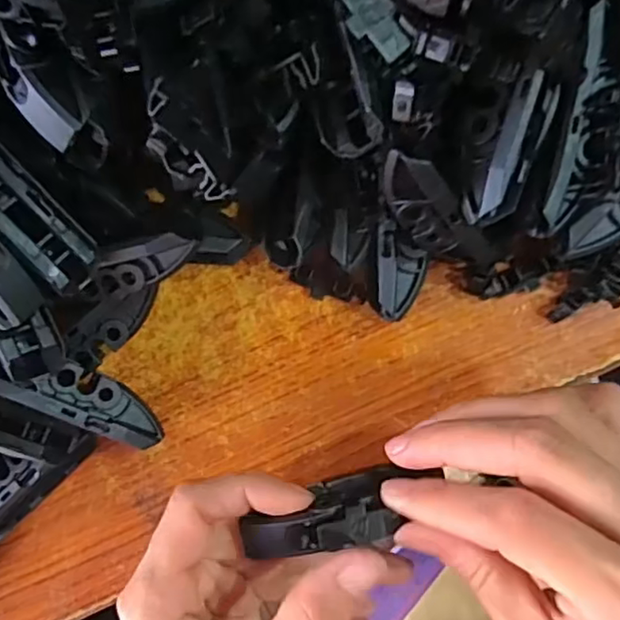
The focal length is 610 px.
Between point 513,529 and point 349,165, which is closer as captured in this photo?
point 513,529

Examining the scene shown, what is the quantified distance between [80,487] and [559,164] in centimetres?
21.7

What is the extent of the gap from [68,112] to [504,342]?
7.01 inches

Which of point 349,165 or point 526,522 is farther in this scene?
point 349,165

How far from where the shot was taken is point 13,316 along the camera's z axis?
0.602 ft

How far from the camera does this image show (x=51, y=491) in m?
0.243

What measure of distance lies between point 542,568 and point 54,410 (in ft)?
0.539

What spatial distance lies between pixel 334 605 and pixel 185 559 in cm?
5.0

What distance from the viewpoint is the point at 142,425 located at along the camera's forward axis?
232mm

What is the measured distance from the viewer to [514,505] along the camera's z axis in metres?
0.167

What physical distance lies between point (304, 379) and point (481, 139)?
0.108m

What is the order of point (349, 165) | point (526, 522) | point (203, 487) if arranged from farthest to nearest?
point (349, 165) > point (203, 487) > point (526, 522)

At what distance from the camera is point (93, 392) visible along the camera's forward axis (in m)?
0.220

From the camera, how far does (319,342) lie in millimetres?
252

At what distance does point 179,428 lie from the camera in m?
0.247

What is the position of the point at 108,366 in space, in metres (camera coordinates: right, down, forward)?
(-0.085, 0.025, 0.247)

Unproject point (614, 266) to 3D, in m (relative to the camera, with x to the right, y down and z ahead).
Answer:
(0.111, -0.014, 0.244)

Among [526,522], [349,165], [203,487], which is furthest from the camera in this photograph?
[349,165]

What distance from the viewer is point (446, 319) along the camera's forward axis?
9.95 inches

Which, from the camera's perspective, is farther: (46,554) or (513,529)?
(46,554)

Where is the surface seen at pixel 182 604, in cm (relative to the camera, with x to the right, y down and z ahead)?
(-4.1, 9.5, 18.2)

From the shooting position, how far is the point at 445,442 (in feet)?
0.609
